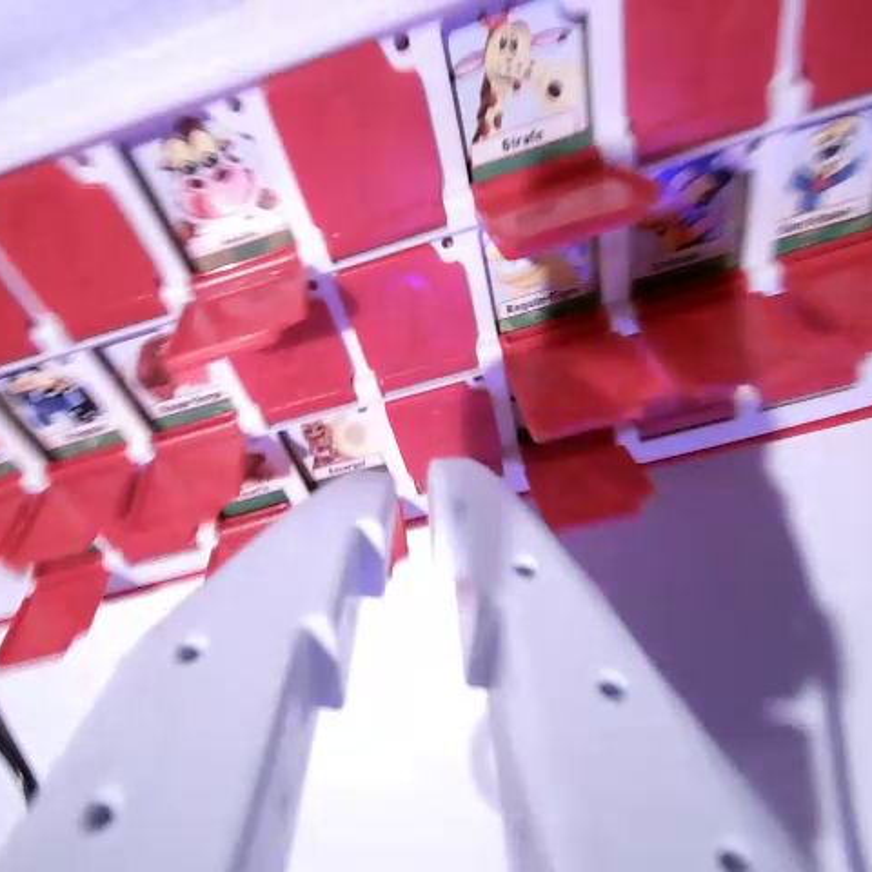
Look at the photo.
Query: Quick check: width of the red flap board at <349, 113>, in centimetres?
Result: 2.7 centimetres.
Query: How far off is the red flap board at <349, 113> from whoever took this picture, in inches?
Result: 4.5 inches.
